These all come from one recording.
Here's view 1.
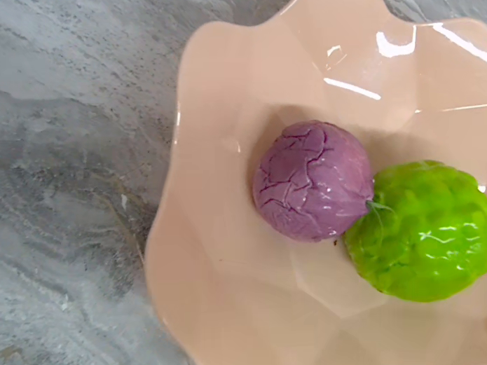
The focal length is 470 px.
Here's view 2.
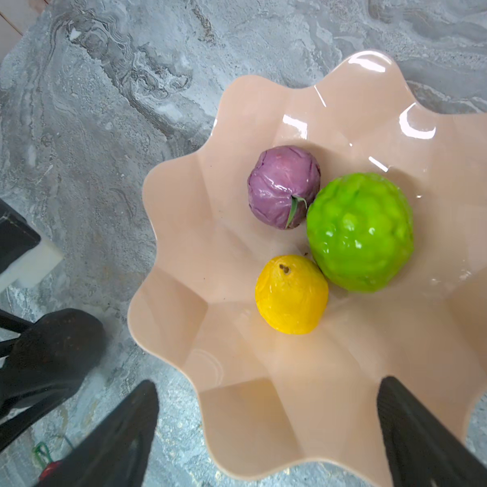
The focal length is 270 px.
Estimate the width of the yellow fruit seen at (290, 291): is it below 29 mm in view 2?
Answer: no
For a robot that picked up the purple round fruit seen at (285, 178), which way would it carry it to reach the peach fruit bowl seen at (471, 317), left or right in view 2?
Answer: right
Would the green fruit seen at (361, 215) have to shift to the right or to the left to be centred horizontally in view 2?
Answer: left
